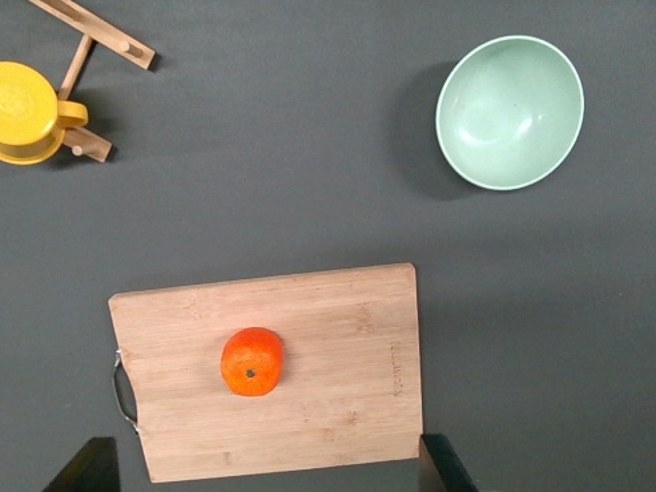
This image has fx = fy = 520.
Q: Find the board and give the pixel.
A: column 326, row 363
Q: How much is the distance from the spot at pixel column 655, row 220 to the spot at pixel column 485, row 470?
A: Best guess: 35 centimetres.
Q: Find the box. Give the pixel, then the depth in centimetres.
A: The camera can't see the box from here.
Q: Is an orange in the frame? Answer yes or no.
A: Yes
